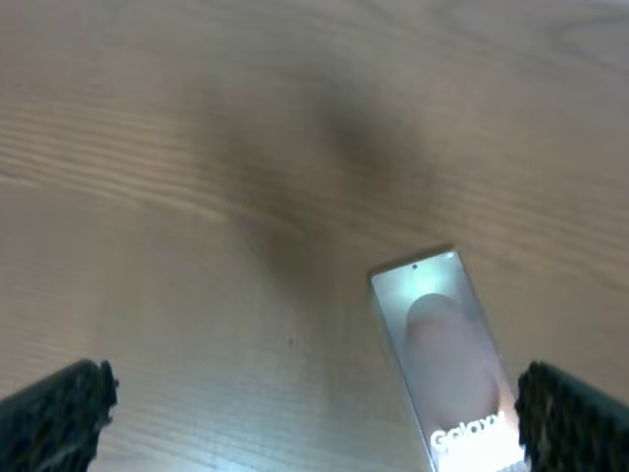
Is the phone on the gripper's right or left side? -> Right
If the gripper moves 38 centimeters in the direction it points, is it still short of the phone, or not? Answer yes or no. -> No
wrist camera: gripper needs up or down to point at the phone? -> Down
